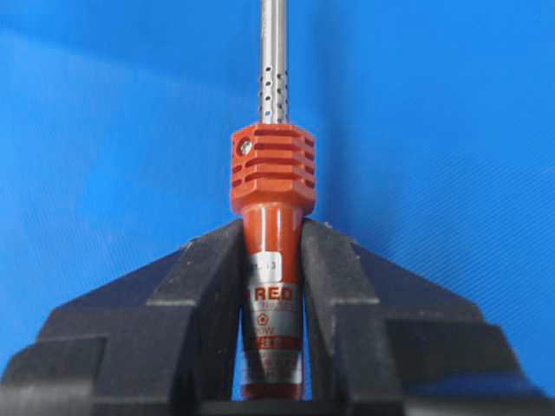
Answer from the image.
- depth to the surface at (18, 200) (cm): 21.6
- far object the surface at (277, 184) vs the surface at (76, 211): surface at (76, 211)
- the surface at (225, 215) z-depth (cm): 20.5
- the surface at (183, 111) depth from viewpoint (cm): 22.0
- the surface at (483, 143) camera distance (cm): 20.2
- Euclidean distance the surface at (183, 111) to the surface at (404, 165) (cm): 8.7
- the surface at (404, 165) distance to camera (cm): 20.3
